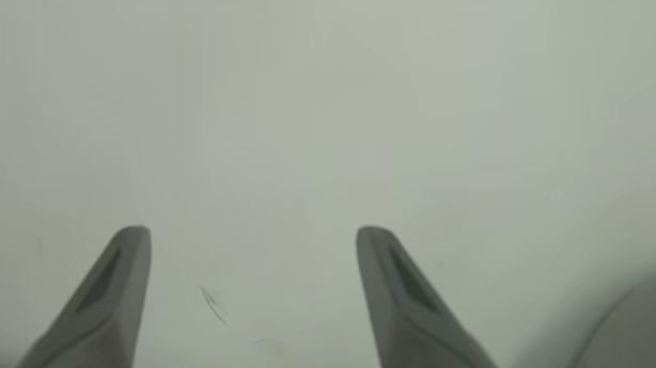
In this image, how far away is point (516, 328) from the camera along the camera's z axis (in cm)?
75.7

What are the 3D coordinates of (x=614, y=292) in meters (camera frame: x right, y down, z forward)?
(0.396, 0.152, 0.752)

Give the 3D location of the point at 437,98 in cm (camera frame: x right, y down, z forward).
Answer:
(11.5, -9.0, 57.1)

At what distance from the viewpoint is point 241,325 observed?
0.665 metres

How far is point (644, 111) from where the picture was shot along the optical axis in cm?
61.9

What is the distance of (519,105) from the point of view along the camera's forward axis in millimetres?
591

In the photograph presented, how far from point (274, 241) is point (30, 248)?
0.281 meters

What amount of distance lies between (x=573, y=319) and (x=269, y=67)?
0.566 metres

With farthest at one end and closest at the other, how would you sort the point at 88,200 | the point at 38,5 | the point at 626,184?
1. the point at 626,184
2. the point at 88,200
3. the point at 38,5

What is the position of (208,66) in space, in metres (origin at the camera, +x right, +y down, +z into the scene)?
(-0.118, -0.117, 0.510)

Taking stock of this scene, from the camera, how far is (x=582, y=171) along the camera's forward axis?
2.119 ft

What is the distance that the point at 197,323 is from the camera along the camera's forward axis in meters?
0.650

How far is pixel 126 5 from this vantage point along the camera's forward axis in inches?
18.51

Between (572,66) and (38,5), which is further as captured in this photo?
(572,66)

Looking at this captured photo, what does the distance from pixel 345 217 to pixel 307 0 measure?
24.7 centimetres

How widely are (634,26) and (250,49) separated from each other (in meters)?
0.390

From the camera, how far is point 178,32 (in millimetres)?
490

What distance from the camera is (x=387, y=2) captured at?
1.688ft

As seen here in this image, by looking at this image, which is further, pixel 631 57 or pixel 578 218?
pixel 578 218

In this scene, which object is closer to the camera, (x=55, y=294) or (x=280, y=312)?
(x=55, y=294)

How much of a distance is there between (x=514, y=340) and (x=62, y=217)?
63.5 cm

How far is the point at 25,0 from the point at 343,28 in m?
0.300

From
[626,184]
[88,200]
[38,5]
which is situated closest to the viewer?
[38,5]
